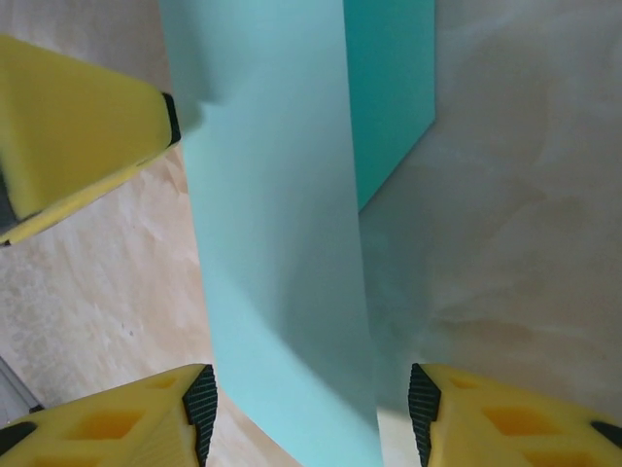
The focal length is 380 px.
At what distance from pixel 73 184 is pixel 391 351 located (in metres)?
0.089

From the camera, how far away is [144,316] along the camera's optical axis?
8.09 inches

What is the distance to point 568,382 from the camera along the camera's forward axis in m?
0.082

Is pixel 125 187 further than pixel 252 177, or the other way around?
pixel 125 187

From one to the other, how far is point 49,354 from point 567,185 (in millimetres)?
426

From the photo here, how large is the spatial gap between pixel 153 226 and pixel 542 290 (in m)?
0.157

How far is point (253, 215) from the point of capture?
10.6cm

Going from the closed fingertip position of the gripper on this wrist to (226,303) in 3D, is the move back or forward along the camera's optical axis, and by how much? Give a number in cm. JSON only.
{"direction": "forward", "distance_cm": 3.6}

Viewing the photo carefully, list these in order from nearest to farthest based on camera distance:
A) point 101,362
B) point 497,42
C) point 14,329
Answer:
1. point 497,42
2. point 101,362
3. point 14,329

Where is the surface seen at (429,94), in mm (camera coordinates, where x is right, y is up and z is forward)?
(26, 32, 85)

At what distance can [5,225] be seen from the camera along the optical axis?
7.2cm

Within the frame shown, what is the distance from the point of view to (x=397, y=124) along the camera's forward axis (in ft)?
0.284

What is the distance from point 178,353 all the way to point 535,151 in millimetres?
176

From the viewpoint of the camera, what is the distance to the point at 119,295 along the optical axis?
0.220 meters

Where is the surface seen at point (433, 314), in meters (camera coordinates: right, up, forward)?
(0.031, -0.020, 0.098)

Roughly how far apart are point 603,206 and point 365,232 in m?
0.053

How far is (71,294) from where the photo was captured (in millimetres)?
274

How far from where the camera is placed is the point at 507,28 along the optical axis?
74 mm

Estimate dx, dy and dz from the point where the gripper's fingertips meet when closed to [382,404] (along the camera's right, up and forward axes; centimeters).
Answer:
(2.1, -1.5, 2.2)

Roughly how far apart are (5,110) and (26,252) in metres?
0.319

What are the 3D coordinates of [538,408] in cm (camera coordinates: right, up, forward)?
(4.1, -3.1, 6.8)

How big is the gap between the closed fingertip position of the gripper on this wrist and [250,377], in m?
0.045

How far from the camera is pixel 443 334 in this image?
9.7cm

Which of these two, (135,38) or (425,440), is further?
(135,38)

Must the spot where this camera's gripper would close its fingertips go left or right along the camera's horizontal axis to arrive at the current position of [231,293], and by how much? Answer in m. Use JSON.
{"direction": "left", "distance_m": 0.026}

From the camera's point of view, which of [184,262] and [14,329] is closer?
[184,262]

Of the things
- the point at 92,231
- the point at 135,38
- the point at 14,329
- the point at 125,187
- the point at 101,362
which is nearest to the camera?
the point at 135,38
